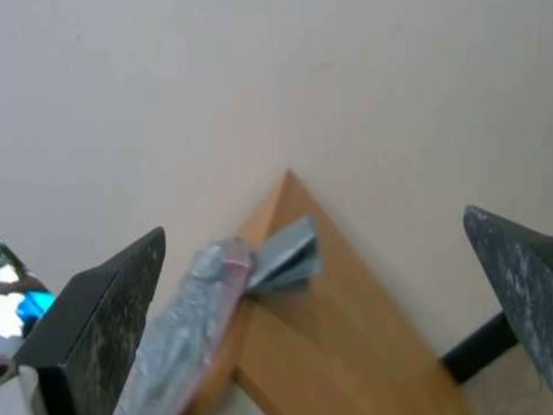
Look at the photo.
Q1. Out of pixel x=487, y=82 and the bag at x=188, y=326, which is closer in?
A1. It looks like the bag at x=188, y=326 is nearer.

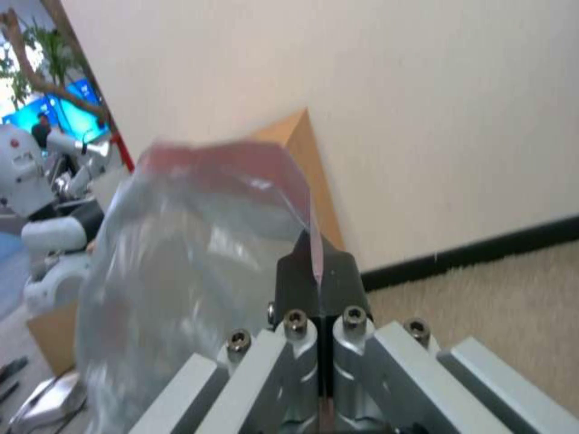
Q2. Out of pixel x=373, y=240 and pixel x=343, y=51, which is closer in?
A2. It looks like pixel x=343, y=51 is nearer.

